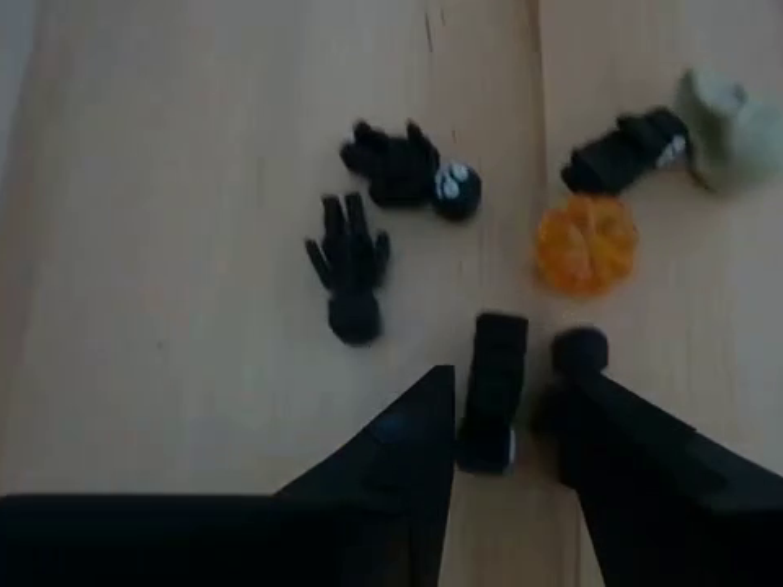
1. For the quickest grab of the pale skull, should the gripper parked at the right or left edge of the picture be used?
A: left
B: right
B
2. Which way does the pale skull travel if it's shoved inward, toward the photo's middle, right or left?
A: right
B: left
B
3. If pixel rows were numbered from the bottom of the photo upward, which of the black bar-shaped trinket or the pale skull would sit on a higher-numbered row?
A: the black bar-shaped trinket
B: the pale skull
B
